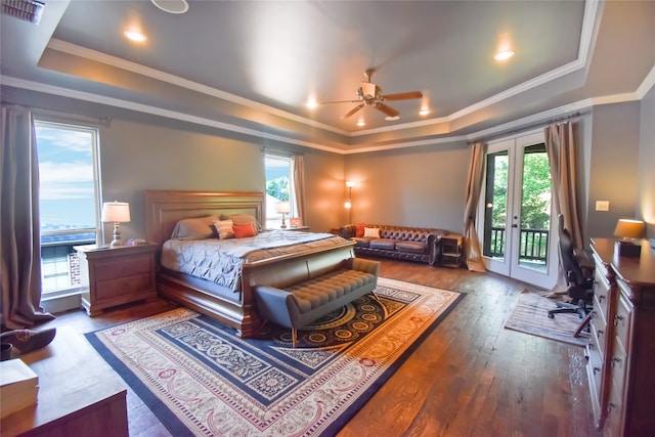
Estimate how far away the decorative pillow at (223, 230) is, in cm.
453.7
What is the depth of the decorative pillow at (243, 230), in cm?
469.9
